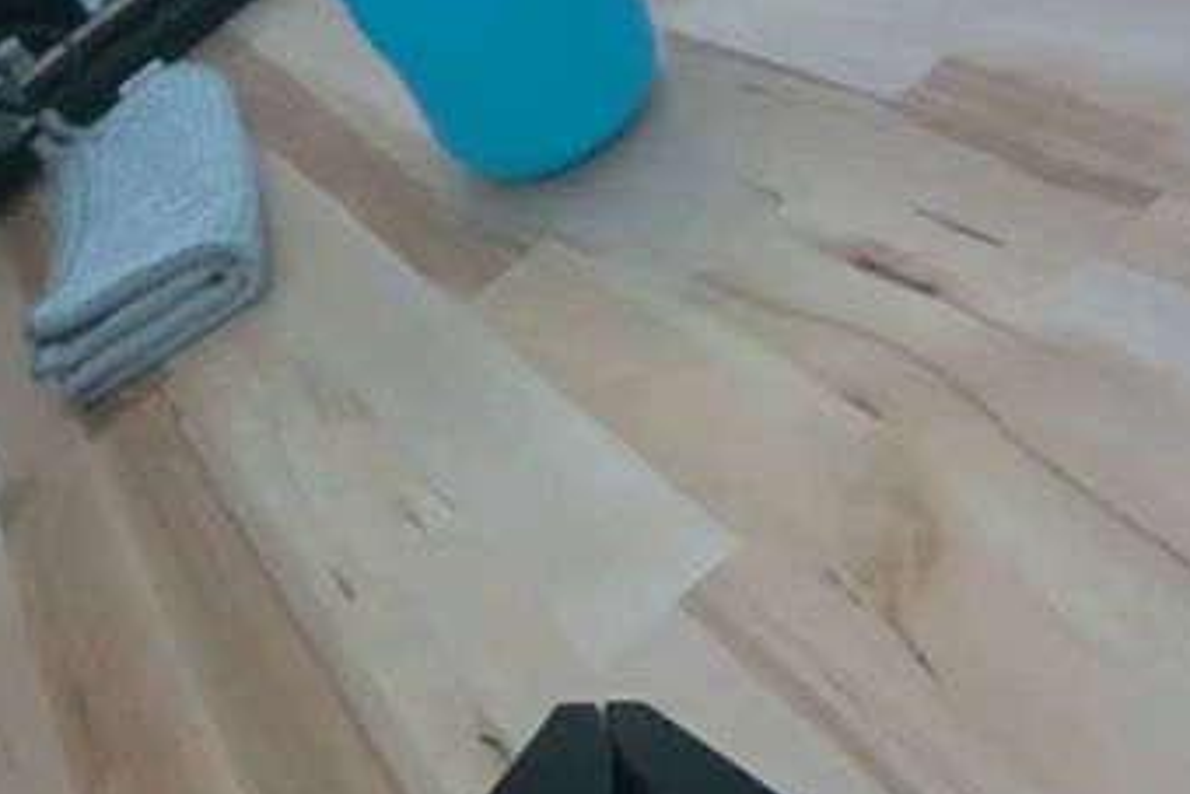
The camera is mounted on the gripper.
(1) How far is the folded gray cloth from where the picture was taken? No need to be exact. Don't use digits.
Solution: Forty-six centimetres
